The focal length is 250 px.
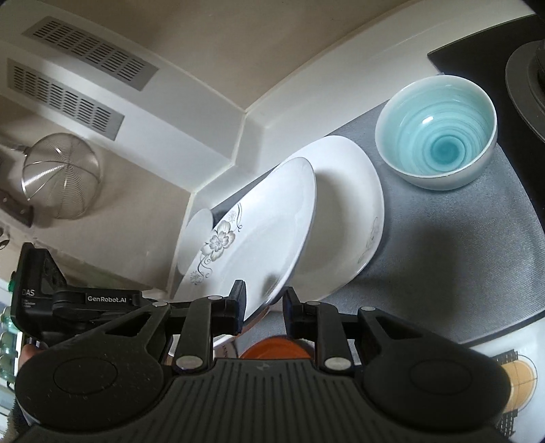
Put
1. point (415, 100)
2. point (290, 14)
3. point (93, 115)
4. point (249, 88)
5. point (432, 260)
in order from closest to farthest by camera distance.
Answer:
1. point (432, 260)
2. point (415, 100)
3. point (290, 14)
4. point (93, 115)
5. point (249, 88)

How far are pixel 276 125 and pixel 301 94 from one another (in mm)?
83

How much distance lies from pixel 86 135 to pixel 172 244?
0.29m

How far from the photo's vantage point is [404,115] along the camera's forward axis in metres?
0.21

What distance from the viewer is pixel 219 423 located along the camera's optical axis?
0.121 ft

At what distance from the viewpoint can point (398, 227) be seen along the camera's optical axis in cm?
21.3

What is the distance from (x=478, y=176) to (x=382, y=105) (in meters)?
0.17

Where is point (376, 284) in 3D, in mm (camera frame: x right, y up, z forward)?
(100, -51, 209)

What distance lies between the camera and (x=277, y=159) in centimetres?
42.6

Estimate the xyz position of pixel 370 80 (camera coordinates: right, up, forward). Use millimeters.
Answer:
(160, 222, 318)

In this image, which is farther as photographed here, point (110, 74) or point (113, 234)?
point (113, 234)

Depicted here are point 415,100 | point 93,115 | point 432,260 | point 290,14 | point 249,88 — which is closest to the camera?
point 432,260

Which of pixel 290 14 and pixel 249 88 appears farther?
pixel 249 88

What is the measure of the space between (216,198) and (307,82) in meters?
0.29

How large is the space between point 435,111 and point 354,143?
0.10 meters

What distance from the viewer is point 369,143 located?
272 mm

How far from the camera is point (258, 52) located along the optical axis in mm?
375

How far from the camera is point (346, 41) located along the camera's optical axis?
1.057 ft

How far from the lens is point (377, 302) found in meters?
0.20

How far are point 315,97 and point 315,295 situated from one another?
0.35 m

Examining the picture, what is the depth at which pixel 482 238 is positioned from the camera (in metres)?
0.15

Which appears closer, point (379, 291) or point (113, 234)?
point (379, 291)

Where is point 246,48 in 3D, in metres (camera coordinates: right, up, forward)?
(-0.032, 0.314, 0.369)
